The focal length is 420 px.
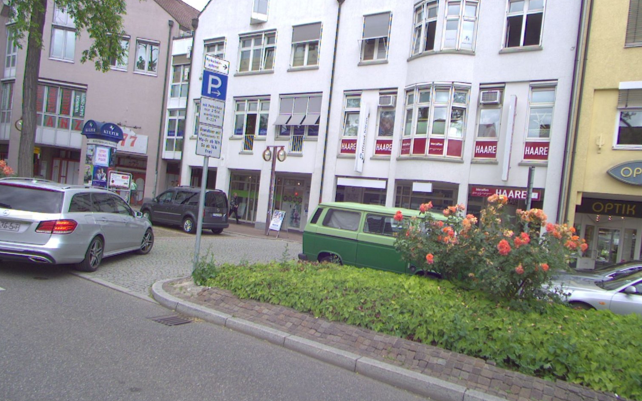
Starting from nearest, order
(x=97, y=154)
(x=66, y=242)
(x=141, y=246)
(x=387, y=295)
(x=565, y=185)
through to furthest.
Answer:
1. (x=387, y=295)
2. (x=66, y=242)
3. (x=141, y=246)
4. (x=565, y=185)
5. (x=97, y=154)

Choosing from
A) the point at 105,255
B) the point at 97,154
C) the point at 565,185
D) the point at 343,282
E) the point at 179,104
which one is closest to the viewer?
the point at 343,282

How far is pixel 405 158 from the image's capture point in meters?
17.7

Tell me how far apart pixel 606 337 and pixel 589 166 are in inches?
481

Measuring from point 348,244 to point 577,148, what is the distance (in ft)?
33.3

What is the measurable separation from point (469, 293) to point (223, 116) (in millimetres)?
4763

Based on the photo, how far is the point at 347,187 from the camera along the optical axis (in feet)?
74.0

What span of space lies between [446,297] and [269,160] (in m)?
17.4

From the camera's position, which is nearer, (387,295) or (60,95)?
(387,295)

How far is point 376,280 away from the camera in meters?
6.59

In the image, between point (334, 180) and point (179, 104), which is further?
point (179, 104)

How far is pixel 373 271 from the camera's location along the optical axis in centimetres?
780

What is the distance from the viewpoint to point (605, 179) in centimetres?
1427

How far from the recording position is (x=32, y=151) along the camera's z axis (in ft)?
43.6

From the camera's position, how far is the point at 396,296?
5.73 meters

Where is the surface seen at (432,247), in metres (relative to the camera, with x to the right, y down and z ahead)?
(1.74, 0.71, 6.49)

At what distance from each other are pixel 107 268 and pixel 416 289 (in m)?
5.94

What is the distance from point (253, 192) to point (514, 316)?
73.7ft

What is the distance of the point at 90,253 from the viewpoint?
7.59 m

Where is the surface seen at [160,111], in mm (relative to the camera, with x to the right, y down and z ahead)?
(-10708, -5729, 28896)

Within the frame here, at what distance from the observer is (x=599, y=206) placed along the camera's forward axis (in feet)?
53.2

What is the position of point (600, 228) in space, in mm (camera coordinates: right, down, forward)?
(11483, 1085, 16867)
